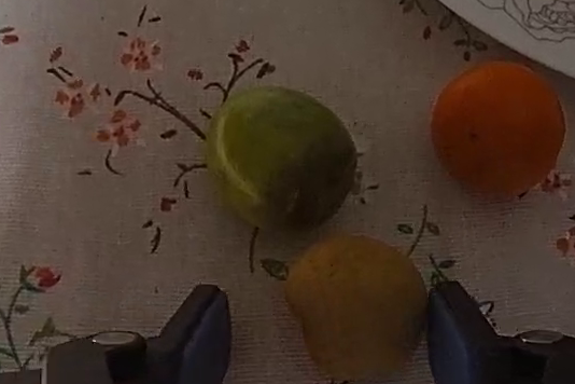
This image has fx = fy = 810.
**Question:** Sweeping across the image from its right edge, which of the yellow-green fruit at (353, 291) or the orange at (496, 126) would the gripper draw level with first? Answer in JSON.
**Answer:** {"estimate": "the orange"}

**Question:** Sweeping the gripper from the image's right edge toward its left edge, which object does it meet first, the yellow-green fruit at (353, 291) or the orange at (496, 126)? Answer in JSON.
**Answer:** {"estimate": "the orange"}

